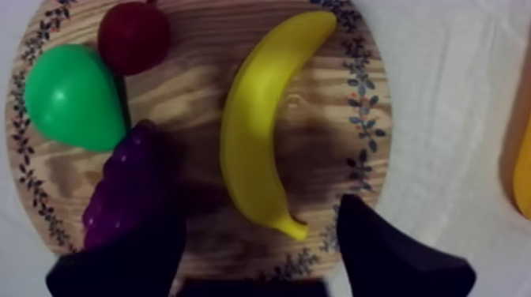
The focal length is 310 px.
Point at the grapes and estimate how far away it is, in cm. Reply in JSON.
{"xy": [126, 189], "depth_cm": 16.8}
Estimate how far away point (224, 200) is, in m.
0.21
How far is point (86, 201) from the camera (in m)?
0.20
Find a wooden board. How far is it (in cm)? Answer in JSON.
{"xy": [332, 150], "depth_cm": 20.4}
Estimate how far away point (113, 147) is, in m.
0.18
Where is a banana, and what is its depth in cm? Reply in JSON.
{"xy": [261, 118], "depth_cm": 16.9}
